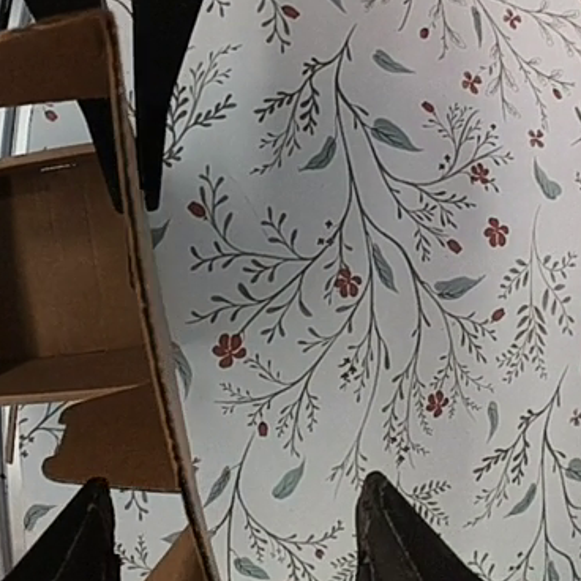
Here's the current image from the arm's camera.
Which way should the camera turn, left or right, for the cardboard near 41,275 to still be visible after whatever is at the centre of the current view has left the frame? left
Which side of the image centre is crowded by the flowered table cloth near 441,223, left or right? right
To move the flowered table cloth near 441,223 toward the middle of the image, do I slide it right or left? left
